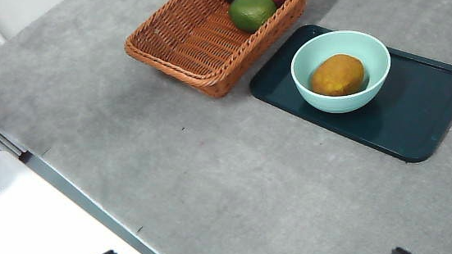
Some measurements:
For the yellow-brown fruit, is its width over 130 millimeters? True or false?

False

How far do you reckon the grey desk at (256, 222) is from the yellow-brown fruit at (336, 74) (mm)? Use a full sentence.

The actual distance between the grey desk and the yellow-brown fruit is close to 208 millimeters.

